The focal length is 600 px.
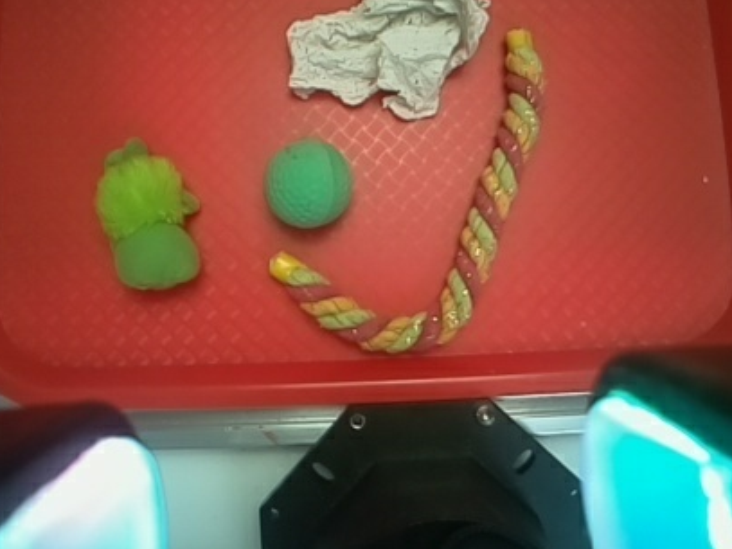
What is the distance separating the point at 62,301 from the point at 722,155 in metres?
0.33

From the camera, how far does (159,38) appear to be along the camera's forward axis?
0.921 feet

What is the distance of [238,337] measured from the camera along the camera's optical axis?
0.918ft

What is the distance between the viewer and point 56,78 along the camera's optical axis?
0.28m

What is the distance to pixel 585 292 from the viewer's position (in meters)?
0.28

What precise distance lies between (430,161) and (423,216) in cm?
2.7

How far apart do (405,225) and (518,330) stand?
7.3cm

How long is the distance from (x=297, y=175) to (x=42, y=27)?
15.5 centimetres

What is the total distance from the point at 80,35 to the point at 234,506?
23.9cm

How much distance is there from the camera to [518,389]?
272 mm

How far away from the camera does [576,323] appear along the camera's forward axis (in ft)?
0.93

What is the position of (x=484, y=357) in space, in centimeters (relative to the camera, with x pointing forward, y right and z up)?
(27.9, 5.5, -3.9)

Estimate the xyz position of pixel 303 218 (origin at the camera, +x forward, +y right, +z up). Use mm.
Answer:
(257, -27, 24)

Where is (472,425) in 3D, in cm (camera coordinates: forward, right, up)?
(26.0, 4.6, -6.5)

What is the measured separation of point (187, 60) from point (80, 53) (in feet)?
0.18

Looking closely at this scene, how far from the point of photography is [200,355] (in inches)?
11.00

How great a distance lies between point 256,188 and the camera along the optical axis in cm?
28.1

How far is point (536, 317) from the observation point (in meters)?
0.28
